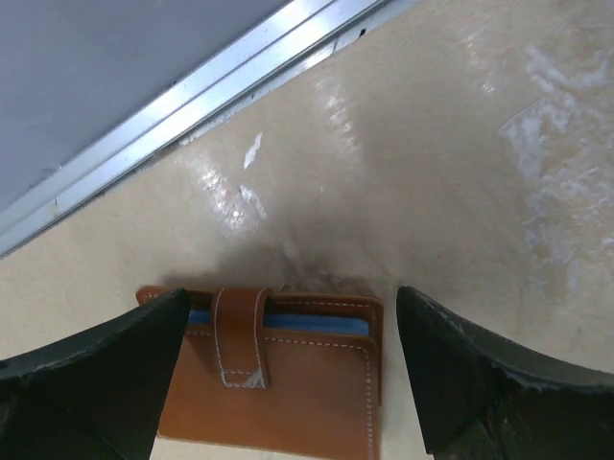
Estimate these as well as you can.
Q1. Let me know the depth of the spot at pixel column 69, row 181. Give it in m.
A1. 0.167 m

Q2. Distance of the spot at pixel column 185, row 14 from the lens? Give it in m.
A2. 0.120 m

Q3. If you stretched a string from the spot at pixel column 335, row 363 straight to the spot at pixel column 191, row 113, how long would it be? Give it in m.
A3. 0.111 m

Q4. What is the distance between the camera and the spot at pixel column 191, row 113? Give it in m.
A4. 0.148 m

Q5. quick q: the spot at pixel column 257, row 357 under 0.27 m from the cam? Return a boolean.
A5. True

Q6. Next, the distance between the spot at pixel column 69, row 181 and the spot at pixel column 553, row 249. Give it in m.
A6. 0.202 m

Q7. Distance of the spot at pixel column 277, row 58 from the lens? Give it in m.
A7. 0.136 m

